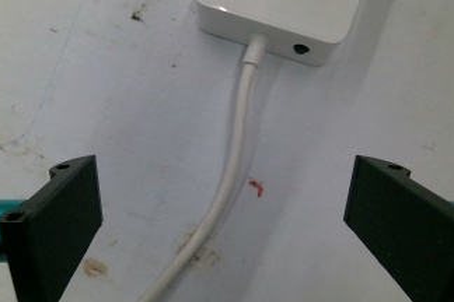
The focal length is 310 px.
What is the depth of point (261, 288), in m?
0.18
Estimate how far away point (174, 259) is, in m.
0.18
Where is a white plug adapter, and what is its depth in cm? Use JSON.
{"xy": [304, 25], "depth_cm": 15.9}
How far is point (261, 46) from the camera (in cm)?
17.2
